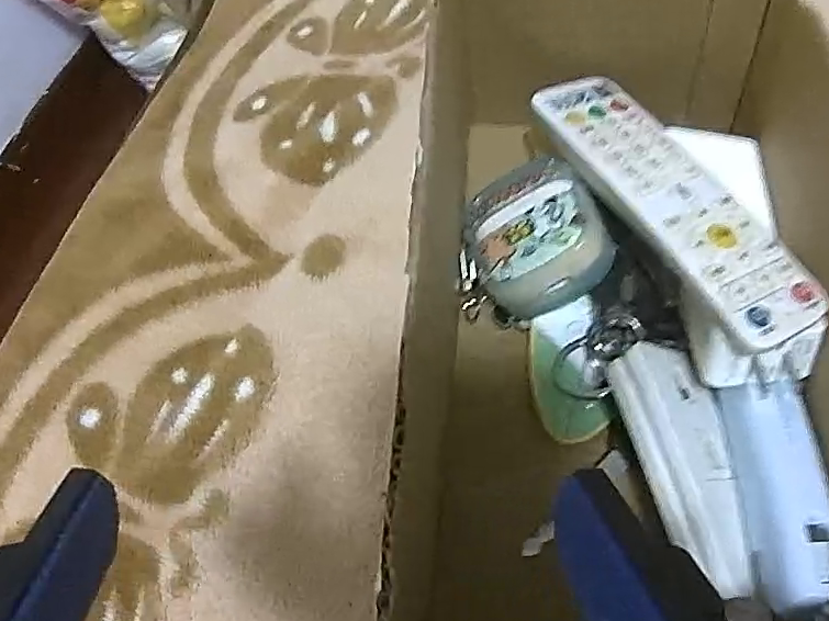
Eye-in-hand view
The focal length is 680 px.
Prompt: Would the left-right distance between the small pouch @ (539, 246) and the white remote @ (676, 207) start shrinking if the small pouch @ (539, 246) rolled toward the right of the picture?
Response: Yes.

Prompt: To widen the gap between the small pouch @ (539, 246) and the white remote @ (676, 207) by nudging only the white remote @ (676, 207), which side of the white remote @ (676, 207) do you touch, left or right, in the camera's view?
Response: Left.

